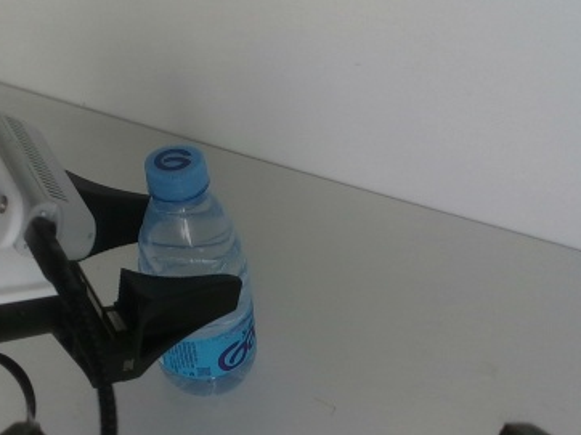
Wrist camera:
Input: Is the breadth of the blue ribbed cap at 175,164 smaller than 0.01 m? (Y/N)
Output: N
